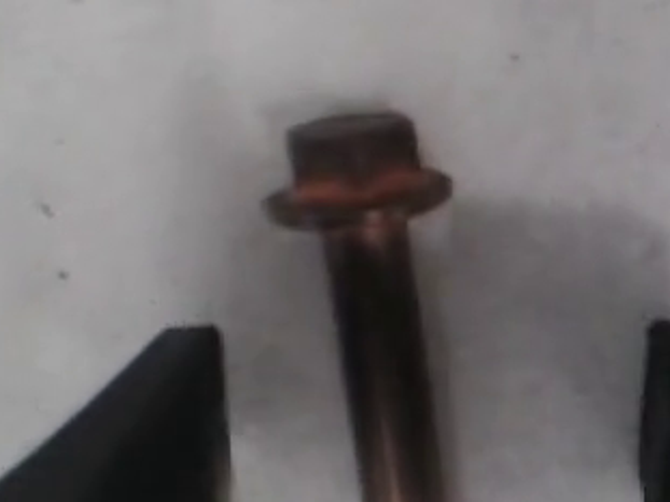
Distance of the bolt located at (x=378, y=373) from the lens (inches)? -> Looks like 4.9 in.
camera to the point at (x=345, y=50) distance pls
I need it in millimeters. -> Estimated at 133 mm.
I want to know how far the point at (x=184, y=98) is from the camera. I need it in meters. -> Roughly 0.137 m from the viewpoint.
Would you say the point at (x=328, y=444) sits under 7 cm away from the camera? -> no
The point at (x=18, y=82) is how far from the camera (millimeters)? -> Roughly 140 mm.
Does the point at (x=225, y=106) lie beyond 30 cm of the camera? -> no
